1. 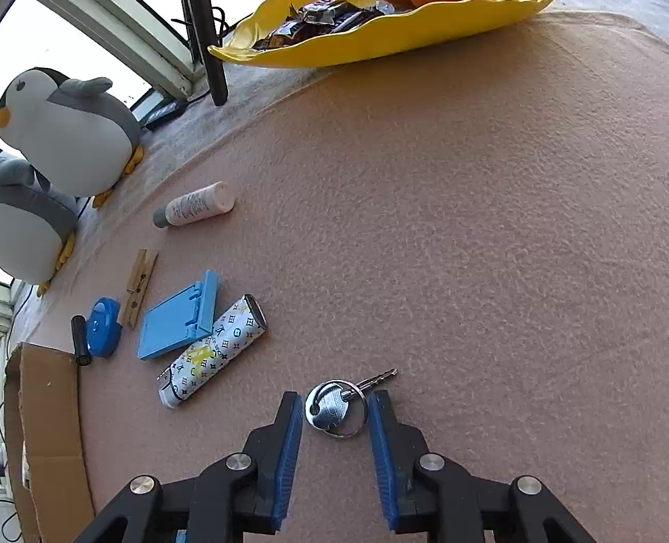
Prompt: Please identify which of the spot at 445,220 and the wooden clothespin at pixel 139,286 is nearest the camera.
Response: spot at 445,220

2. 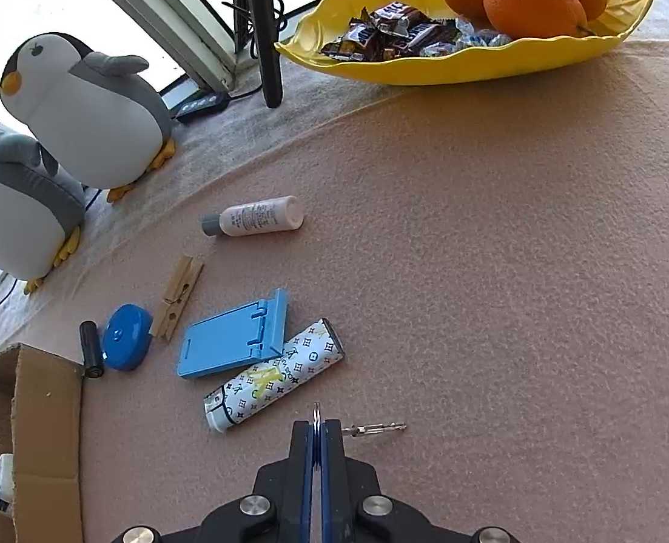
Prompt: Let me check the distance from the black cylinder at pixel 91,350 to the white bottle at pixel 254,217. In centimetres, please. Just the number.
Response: 17.7

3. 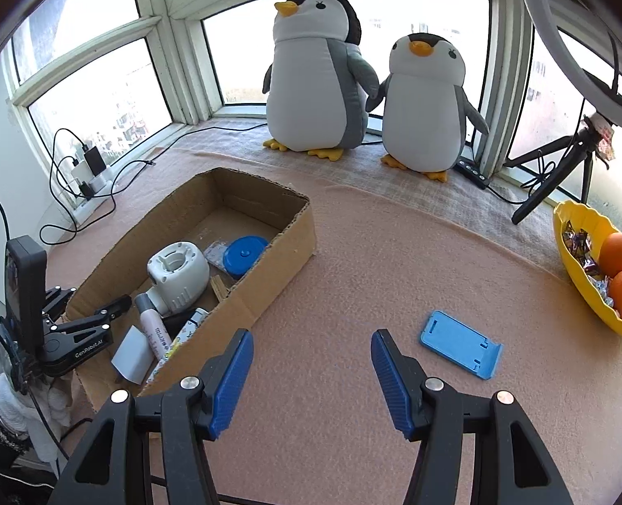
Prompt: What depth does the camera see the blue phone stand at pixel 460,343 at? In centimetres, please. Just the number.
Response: 18.1

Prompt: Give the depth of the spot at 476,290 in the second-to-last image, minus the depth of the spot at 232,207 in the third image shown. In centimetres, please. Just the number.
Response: -15.5

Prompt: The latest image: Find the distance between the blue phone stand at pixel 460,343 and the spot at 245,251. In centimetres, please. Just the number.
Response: 21.9

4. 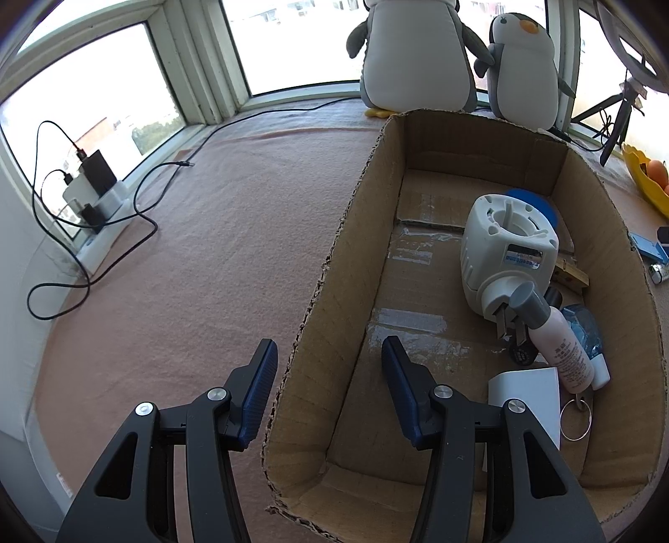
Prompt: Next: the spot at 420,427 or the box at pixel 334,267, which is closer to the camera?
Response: spot at 420,427

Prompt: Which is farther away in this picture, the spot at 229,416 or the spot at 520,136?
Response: spot at 520,136

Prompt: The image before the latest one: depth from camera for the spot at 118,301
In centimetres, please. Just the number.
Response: 21.8

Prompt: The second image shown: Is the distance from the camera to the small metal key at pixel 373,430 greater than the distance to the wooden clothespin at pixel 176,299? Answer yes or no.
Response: No

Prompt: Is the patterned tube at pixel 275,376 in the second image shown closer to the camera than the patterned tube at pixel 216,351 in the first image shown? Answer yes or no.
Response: No

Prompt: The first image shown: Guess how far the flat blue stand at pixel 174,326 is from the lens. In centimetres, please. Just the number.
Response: 17.1

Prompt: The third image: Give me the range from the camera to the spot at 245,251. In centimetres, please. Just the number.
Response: 24.7

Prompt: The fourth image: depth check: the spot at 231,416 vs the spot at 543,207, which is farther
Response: spot at 543,207

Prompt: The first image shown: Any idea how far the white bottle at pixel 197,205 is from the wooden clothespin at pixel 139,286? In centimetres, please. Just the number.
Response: 8.0

